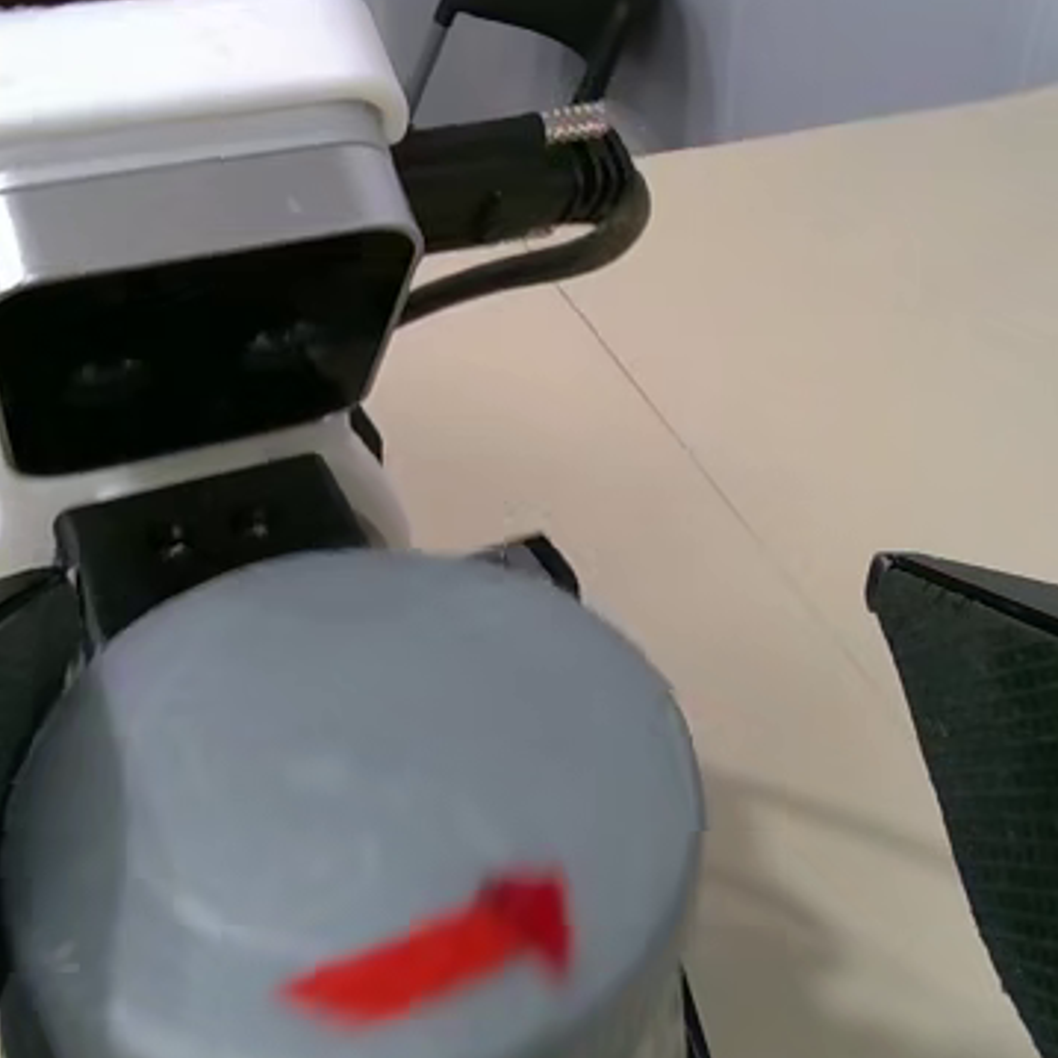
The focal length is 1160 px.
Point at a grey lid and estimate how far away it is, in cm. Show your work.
Position in the image: (296, 767)
Opposite edges: (7, 854), (696, 854)
Size in the image = 696 − 7 = 689 px
Actual size ≈ 4.7 cm
Depth = focal length × actual size / size in the image = 1160 × 4.7 / 689 = 7.9 cm
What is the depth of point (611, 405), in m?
0.459
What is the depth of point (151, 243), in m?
0.099
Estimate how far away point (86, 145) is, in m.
0.101
